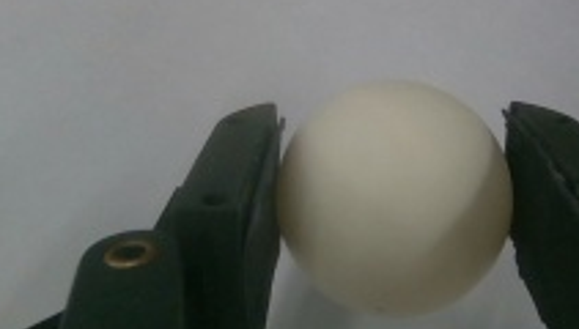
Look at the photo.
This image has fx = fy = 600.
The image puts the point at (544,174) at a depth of 3 inches.
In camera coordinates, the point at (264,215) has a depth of 3 inches.
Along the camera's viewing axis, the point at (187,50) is 7 inches out.
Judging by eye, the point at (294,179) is 3 inches from the camera.
